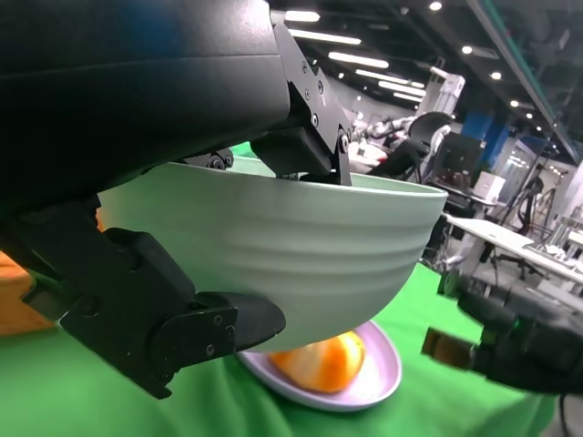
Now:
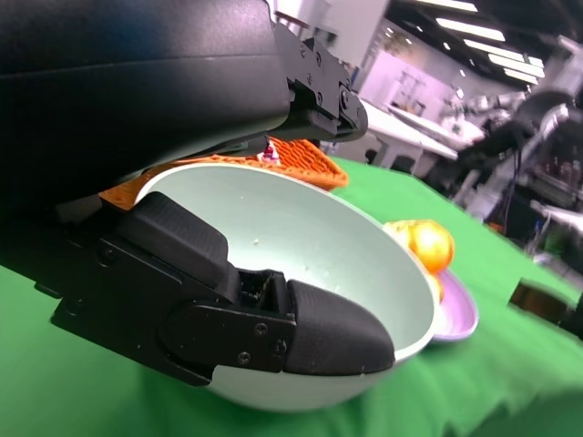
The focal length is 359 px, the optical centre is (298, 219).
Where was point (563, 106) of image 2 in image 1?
[446, 125]
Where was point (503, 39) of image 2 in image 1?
[387, 67]
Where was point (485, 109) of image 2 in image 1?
[382, 133]
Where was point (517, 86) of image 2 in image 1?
[406, 105]
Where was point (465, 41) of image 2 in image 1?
[357, 70]
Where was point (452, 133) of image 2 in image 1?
[358, 156]
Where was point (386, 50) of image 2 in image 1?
hidden
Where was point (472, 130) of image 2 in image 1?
[375, 151]
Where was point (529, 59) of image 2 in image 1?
[412, 83]
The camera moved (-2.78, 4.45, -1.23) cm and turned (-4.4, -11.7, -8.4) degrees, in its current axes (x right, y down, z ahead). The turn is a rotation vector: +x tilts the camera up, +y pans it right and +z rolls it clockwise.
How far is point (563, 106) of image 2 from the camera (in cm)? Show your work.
Match in image 1: (446, 125)
Lens distortion: small
Without the rotation = (446, 125) rotated by (4.4, 11.7, 8.4) degrees = (563, 113)
Shift in y = 113 − 106 = 7 px, too small to triangulate
Depth ≈ 169.7 cm
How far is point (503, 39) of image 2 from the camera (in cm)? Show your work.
Match in image 1: (387, 67)
Lens distortion: small
Without the rotation = (387, 67) rotated by (4.4, 11.7, 8.4) degrees = (502, 41)
Shift in y = 41 − 39 = 2 px, too small to triangulate
Depth ≈ 425.2 cm
